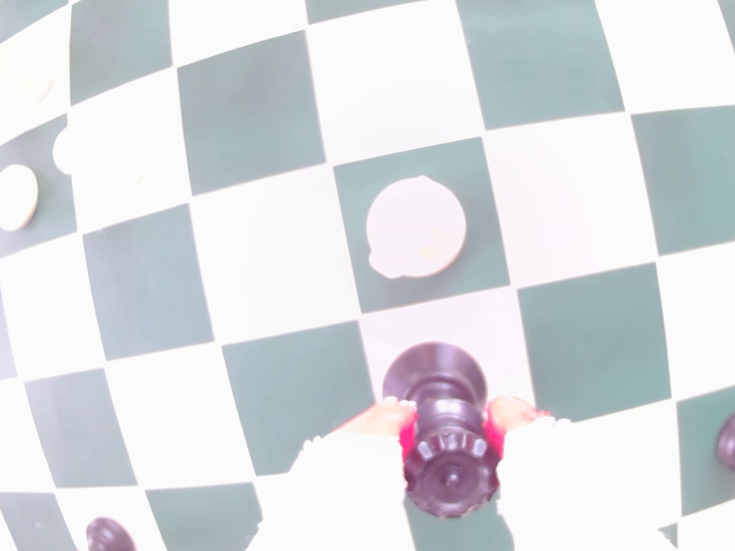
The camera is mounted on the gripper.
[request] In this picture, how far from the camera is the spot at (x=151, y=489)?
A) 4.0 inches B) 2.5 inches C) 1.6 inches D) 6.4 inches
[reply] D
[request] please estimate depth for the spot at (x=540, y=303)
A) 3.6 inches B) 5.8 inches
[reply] B
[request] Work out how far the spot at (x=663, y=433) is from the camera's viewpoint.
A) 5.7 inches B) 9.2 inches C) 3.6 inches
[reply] A
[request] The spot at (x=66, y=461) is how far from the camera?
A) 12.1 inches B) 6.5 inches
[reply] B
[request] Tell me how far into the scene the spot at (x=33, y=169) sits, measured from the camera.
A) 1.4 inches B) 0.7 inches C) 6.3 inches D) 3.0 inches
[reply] C
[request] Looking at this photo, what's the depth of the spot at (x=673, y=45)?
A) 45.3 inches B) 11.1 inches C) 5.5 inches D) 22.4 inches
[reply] C
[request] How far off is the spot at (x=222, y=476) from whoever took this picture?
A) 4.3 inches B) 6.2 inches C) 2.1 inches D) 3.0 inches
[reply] B
